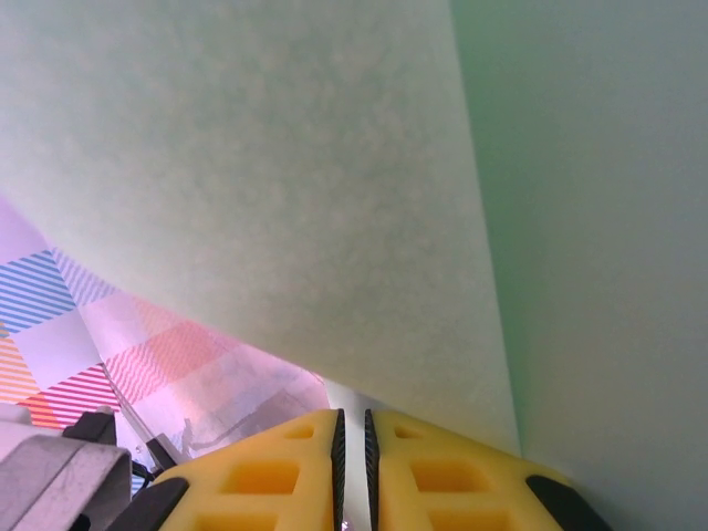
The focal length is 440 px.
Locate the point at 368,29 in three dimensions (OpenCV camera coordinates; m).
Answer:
(0.003, -0.030, 0.054)

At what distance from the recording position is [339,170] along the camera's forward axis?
0.068m

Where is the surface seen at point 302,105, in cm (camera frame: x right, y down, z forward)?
(-0.7, -2.5, 6.7)

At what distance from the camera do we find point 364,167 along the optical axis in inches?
2.52

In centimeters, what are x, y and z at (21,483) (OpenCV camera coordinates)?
(-6.7, 4.4, 8.8)

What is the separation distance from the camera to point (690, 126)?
0.035m

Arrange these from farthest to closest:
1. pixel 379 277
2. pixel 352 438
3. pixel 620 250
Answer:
pixel 352 438 → pixel 379 277 → pixel 620 250

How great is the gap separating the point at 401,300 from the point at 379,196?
0.058 feet

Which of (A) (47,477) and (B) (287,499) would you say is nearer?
(B) (287,499)

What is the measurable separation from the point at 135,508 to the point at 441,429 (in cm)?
4.9

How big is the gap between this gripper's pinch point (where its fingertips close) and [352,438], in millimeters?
17

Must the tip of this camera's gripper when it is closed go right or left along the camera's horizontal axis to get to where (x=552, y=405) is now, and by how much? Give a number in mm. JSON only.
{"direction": "right", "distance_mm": 26}

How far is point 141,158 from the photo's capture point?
77mm

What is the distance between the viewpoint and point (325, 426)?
3.14 inches

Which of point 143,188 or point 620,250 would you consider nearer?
point 620,250

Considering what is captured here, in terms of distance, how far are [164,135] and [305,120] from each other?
2.6cm

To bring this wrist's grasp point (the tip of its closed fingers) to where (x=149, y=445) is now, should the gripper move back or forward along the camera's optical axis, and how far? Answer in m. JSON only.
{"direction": "forward", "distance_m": 0.366}

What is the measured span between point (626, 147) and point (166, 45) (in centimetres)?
6.3

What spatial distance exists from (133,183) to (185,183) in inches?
0.43

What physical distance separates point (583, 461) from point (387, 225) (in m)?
0.042

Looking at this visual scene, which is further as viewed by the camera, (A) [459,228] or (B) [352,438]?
(B) [352,438]

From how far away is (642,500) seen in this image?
0.177 ft

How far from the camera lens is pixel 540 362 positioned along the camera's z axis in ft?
0.183

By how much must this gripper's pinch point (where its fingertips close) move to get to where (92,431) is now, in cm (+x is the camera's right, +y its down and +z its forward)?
(-6.5, 0.6, 1.3)

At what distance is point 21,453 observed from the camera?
9.4 cm

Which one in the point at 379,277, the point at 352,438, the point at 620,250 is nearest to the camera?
the point at 620,250

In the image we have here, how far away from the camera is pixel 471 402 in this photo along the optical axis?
0.069 m
